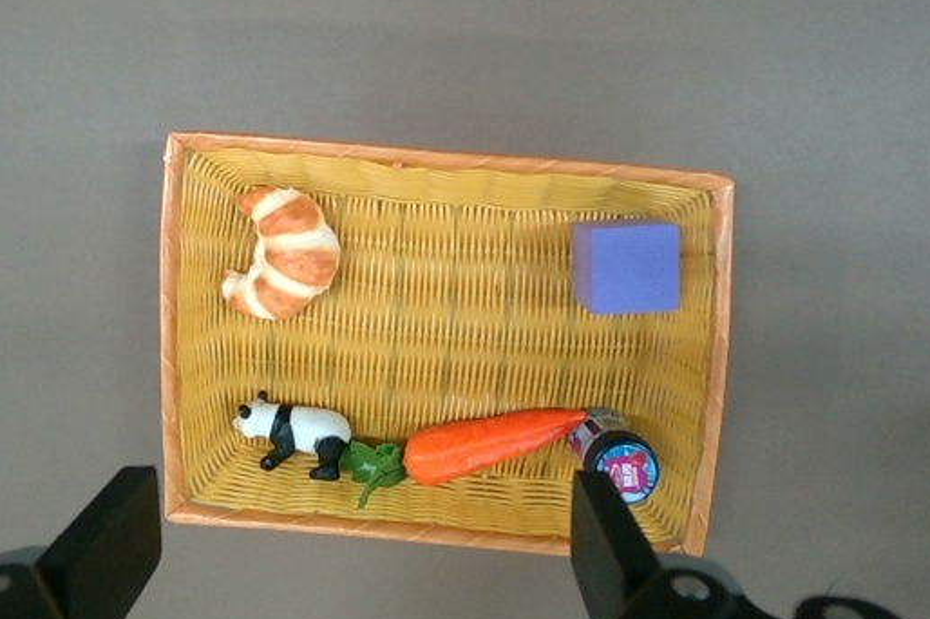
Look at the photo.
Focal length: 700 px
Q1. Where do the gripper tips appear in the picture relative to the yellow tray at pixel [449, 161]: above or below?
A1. below

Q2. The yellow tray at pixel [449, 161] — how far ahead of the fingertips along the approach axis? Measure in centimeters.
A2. 32.8 cm

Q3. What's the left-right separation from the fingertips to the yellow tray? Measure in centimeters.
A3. 3.7 cm right

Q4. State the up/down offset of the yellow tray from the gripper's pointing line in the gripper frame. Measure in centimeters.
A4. 9.2 cm up

